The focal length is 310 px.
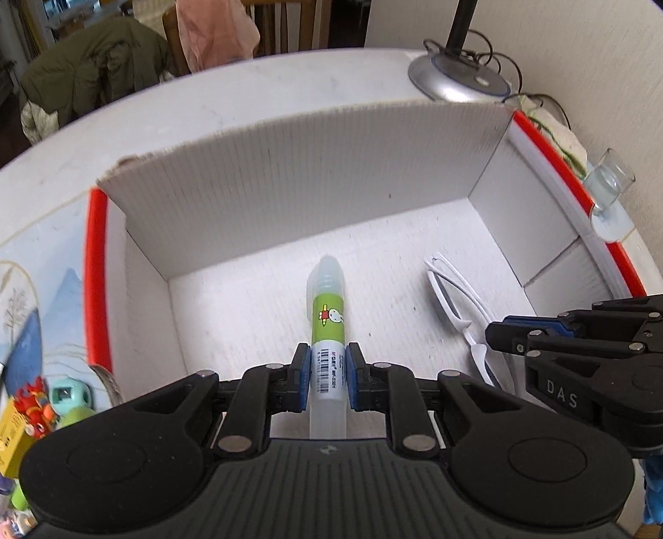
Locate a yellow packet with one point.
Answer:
[9, 441]

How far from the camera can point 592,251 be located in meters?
0.16

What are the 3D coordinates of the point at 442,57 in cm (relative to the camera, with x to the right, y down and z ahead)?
(17.1, -32.5, 38.1)

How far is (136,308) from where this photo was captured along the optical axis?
0.458ft

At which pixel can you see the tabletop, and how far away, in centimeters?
(255, 92), 34.4 centimeters

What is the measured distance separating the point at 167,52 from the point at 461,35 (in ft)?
2.88

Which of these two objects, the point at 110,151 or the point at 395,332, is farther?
the point at 110,151

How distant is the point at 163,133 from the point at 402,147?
0.890ft

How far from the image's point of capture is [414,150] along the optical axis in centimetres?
20.2

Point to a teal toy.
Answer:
(64,395)

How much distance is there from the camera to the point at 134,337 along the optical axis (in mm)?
125

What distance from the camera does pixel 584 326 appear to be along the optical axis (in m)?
0.13

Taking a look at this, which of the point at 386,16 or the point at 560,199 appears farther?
the point at 386,16

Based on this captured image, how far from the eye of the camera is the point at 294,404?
3.82 inches

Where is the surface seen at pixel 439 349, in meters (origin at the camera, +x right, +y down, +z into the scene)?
(0.077, 0.057, 0.211)

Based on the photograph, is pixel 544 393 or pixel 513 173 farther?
pixel 513 173

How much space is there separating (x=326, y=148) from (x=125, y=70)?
100.9 cm

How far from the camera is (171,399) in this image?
7.9 centimetres

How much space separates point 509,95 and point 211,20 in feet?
2.66

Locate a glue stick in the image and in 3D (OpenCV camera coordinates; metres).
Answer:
[327,315], at (-0.002, 0.025, 0.169)

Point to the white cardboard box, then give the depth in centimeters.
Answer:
(314, 172), 18.9 centimeters

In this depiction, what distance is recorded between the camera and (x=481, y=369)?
0.635 ft
